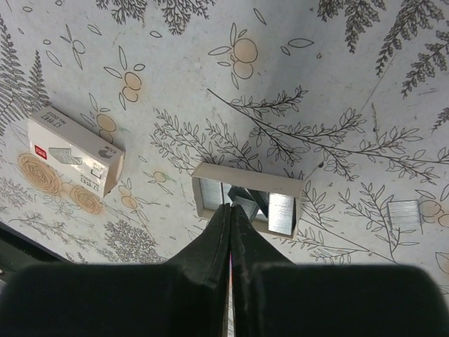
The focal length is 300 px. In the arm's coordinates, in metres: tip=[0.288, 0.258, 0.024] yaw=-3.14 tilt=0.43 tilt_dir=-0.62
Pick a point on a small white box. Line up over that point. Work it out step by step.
Small white box: pixel (82, 156)
Where the gripper would land: (238, 197)
Error right in the image ≈ -0.091 m
Error up in the image ≈ 0.010 m
Image right, in the arm's axes = (cos(yaw), sin(yaw)) = (cos(-3.14), sin(-3.14)) = (-1.000, -0.002)
Image up, in the arm's axes = (-sin(yaw), cos(yaw)) = (0.002, -1.000)
Move = error right × image right + error up × image up = -0.091 × (-1.000, -0.002) + 0.010 × (0.002, -1.000) = (0.091, -0.010) m
Target = tip + move = (0.288, 0.258) + (0.091, -0.010) = (0.379, 0.248) m
Length of the move = √(0.091² + (-0.010)²) = 0.092 m
Lined up before the move (within 0.02 m)? 0.092 ≥ 0.02, so no
